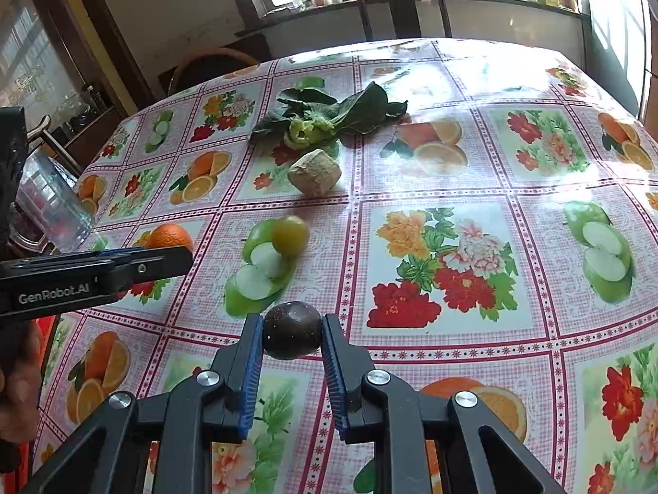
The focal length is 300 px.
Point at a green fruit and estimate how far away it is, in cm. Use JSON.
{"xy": [291, 230], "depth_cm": 19.5}
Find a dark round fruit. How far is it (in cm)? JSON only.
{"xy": [294, 323], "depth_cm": 11.5}
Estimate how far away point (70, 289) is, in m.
0.096
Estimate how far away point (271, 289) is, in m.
0.193
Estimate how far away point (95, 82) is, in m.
1.205
